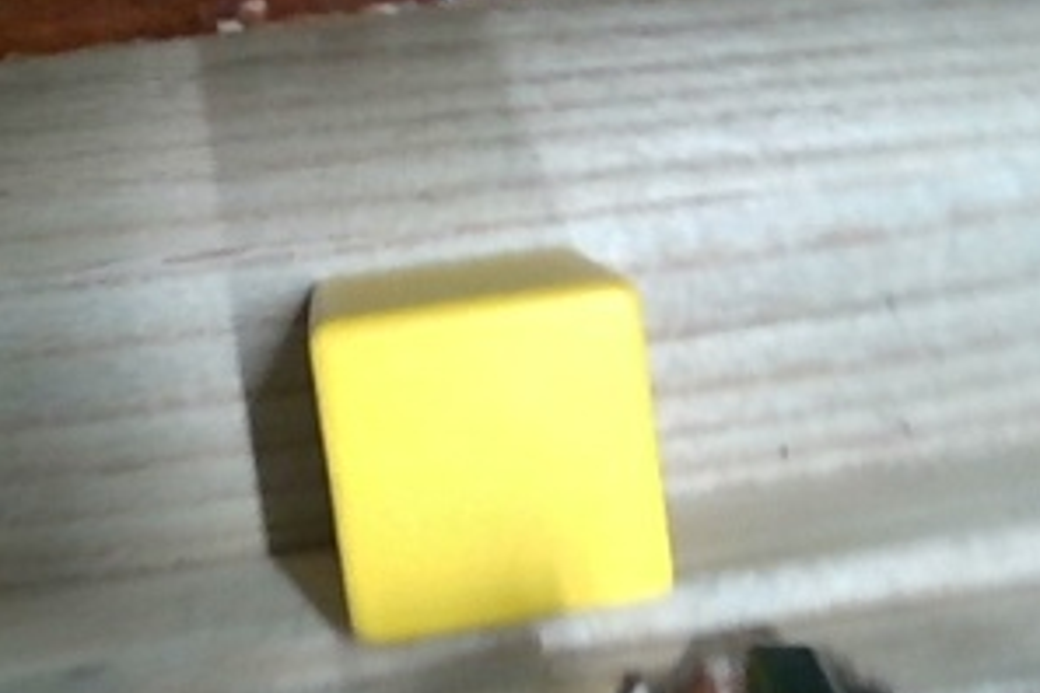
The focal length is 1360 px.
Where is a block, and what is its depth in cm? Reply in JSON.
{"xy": [484, 386], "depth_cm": 20.9}
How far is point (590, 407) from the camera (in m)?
0.210
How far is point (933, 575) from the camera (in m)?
0.224
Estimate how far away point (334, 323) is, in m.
0.210
